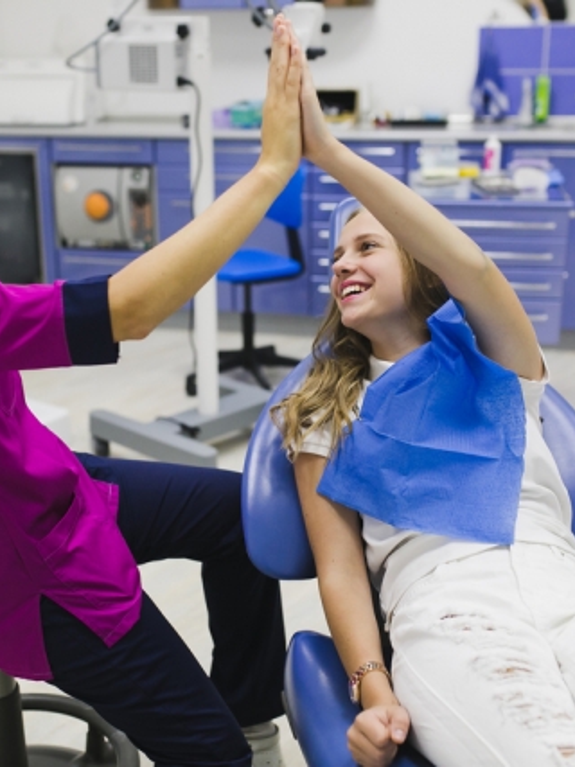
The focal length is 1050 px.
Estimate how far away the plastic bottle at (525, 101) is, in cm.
478.9
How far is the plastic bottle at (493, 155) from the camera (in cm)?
405.7
